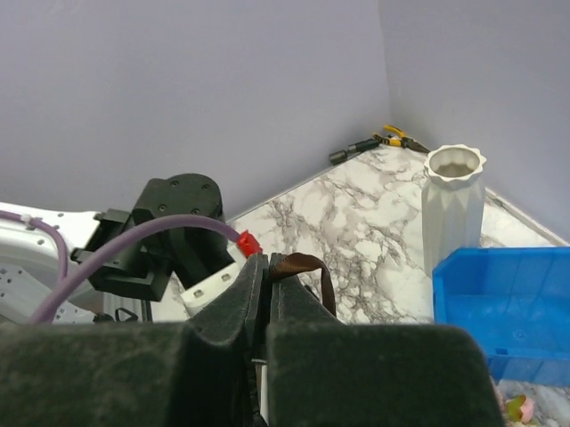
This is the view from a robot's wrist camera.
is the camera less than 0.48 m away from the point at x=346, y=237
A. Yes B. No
B
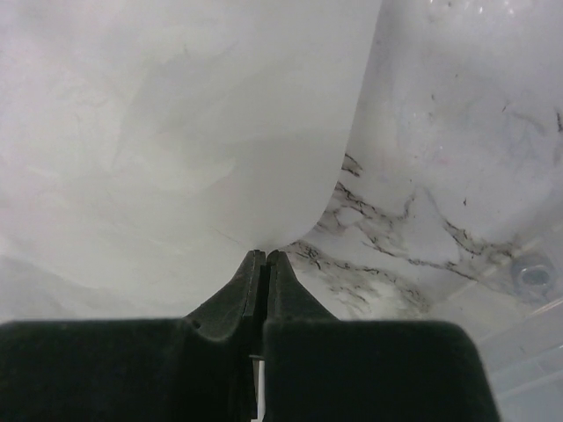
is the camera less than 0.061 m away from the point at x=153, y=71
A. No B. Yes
A
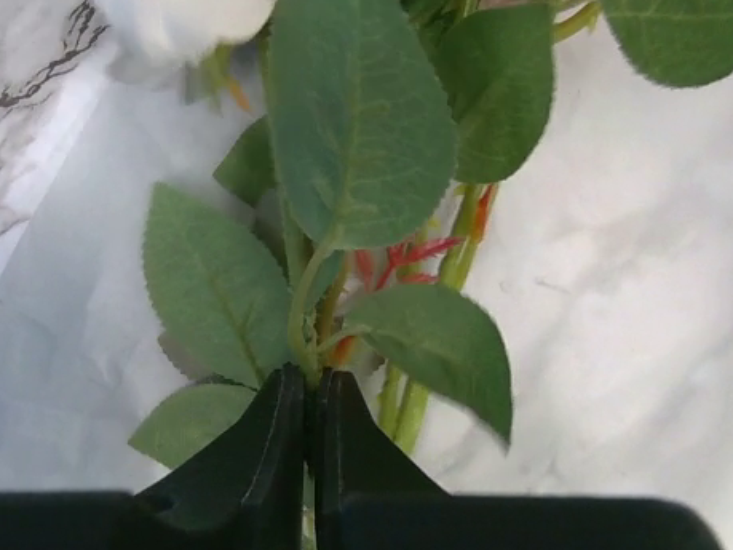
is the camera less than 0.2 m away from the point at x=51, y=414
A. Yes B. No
A
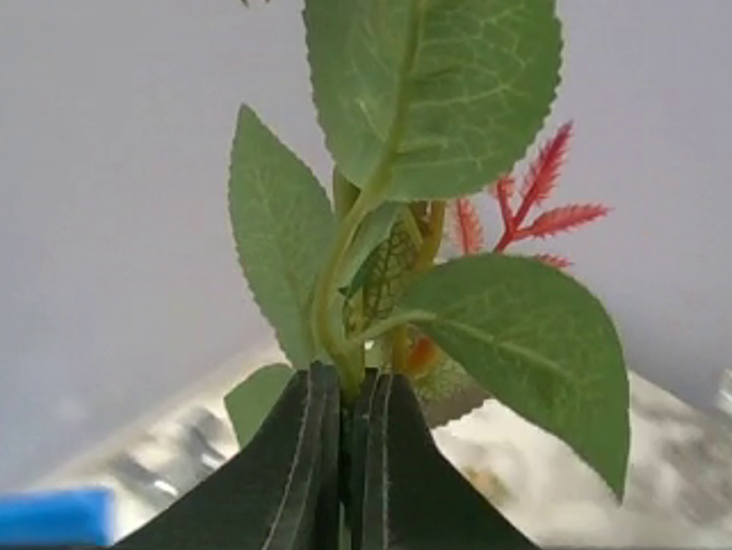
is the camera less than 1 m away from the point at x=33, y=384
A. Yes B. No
A
